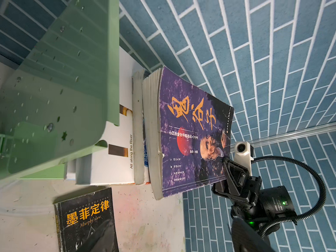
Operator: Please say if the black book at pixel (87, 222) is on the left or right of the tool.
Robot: Should be left.
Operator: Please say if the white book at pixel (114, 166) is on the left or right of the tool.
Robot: Should be left.
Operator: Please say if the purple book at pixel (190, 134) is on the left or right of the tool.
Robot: Should be right.
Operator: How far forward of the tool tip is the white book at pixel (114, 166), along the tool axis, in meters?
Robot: Roughly 0.070m.
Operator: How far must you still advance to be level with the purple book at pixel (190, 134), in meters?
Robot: It's 0.151m.
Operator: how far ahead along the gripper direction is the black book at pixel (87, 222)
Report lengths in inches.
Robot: Close to 8.1in.
